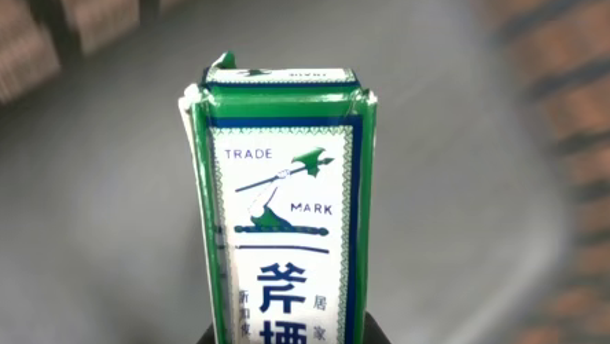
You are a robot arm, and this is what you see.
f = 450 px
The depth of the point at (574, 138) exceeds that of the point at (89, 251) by 6.2 cm.
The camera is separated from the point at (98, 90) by 17.7 cm.
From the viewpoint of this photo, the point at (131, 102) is 18.2 cm away.
